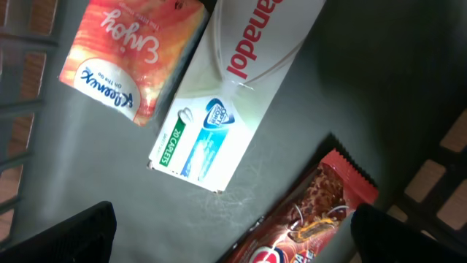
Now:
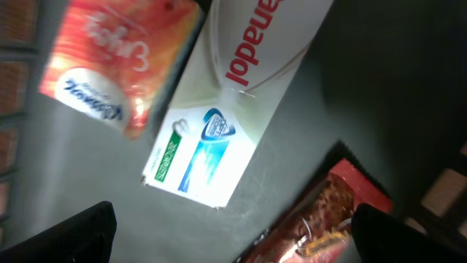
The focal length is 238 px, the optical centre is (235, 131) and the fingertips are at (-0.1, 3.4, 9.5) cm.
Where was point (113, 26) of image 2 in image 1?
[127, 22]
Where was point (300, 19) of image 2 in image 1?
[295, 17]
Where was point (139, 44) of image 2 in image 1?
[150, 38]
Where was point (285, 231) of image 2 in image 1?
[279, 217]
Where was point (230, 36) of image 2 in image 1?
[231, 34]
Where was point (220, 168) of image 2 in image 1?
[219, 154]
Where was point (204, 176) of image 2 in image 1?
[205, 162]
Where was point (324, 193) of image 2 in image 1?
[315, 181]
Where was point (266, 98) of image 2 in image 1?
[263, 90]
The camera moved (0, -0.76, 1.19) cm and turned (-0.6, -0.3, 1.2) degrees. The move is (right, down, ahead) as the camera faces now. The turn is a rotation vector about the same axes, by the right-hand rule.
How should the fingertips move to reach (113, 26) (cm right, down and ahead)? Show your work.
Same point in image 1: (127, 22)
Lens distortion: small
Corrected for the turn = (127, 22) rotated by (0.6, 0.3, -1.2) degrees = (126, 22)
Parallax in x = 126 − 113 = 13 px
Pixels from centre = 126 − 235 = -109 px
Depth = (focal length × move right − pixels from centre × move ahead) ÷ parallax = (238 × 0 − (-109) × 1.19) ÷ 13 = (0 − (-129.71)) ÷ 13 = 129.71 ÷ 13 = 10.0 cm
Right of the camera = (x − centre x) × depth ÷ focal length = (113 − 235) × 10.0 ÷ 238 = -5.1 cm
Down from the camera = (y − centre y) × depth ÷ focal length = (26 − 131) × 10.0 ÷ 238 = -4.4 cm
Offset = (right, down, depth) − fingertips = (-5.1, -4.4, 10.0) − (-0.1, 3.4, 9.5) = (-5.0, -7.8, 0.5) cm
Would closing now pinch that exact spot? no
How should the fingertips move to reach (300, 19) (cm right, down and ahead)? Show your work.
Same point in image 1: (295, 17)
Lens distortion: small
Corrected for the turn = (295, 17) rotated by (0.6, 0.3, -1.2) degrees = (294, 13)
Parallax in x = 294 − 300 = -6 px, too small to triangulate
Depth by eye ≈ 10.7 cm
Right of the camera = (x − centre x) × depth ÷ focal length = (300 − 235) × 10.7 ÷ 238 = 2.9 cm
Down from the camera = (y − centre y) × depth ÷ focal length = (19 − 131) × 10.7 ÷ 238 = -5.0 cm
Offset = (right, down, depth) − fingertips = (2.9, -5.0, 10.7) − (-0.1, 3.4, 9.5) = (3.0, -8.4, 1.2) cm
Would closing now pinch that exact spot? no
